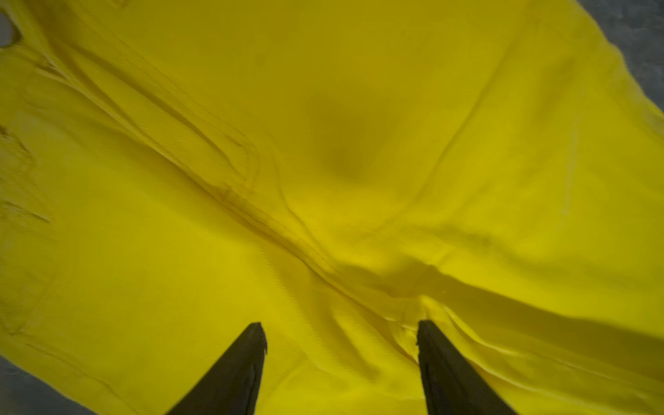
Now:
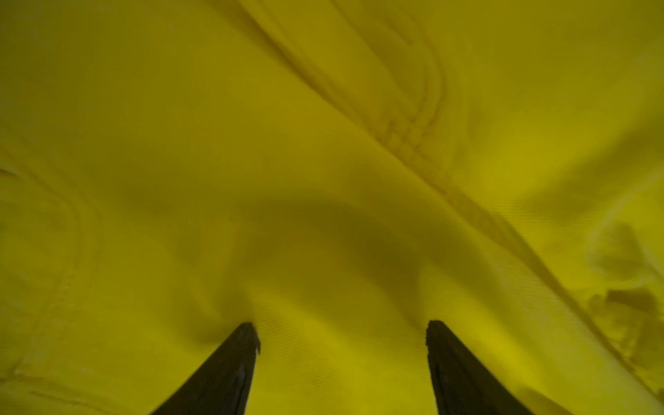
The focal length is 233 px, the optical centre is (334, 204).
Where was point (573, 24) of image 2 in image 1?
[406, 162]
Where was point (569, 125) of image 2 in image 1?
[420, 212]
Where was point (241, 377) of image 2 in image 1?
on the gripper
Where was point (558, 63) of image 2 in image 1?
[402, 182]
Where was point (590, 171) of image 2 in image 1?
[442, 234]
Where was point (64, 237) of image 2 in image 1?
[157, 306]
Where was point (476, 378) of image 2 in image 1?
on the gripper
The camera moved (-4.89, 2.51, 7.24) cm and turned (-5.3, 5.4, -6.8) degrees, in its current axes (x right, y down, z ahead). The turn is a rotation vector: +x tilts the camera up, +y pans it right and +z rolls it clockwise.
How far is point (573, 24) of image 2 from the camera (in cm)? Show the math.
In image 1: (406, 162)
Lens distortion: small, but non-square pixels can throw off triangulation
Depth by eye ≈ 8.3 cm
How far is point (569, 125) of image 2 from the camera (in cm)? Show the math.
In image 1: (420, 212)
Lens distortion: small
Without the rotation = (420, 212) rotated by (5.3, -5.4, 6.8) degrees = (396, 199)
Shift in x = 396 - 569 = -173 px
Pixels from centre = 396 - 334 = 62 px
Depth = (focal length * move right - pixels from centre * move ahead) / shift = (233 * (-4.89) - 62 * 7.24) / (-173) = (-1139.37 - 448.88) / (-173) = -1588.25 / (-173) = 9.2 cm
